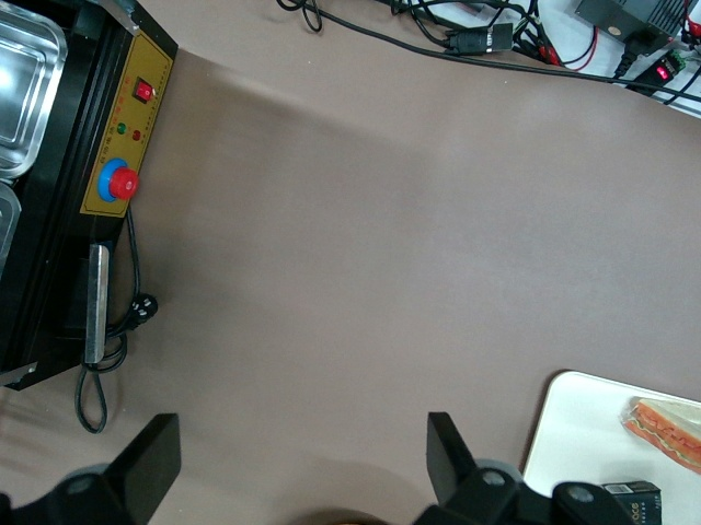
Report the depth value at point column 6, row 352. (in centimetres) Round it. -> 39 centimetres
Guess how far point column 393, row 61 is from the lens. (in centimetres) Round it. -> 56 centimetres
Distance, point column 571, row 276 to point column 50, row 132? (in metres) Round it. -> 0.64 metres
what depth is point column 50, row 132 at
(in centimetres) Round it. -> 40 centimetres
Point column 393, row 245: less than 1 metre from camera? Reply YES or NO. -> YES
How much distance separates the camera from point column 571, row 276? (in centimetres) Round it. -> 59 centimetres
